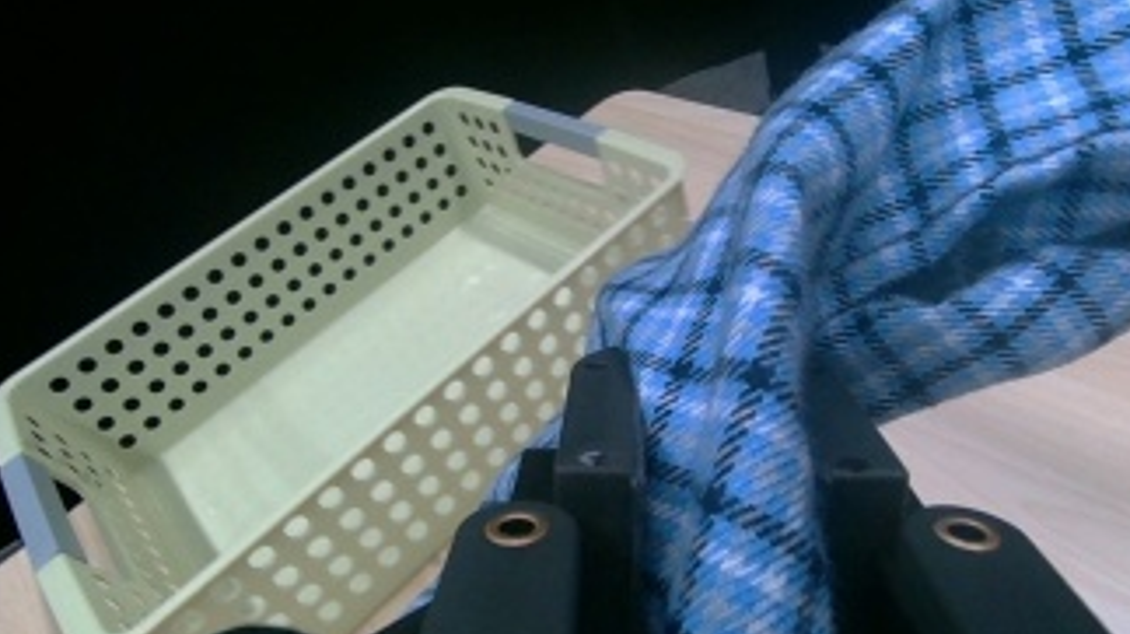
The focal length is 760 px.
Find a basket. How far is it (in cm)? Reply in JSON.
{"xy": [285, 415], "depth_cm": 42.6}
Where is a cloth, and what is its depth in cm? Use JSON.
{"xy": [1002, 183], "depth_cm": 9.2}
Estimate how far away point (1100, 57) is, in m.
0.090
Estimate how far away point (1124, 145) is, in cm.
8.7
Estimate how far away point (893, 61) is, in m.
0.092
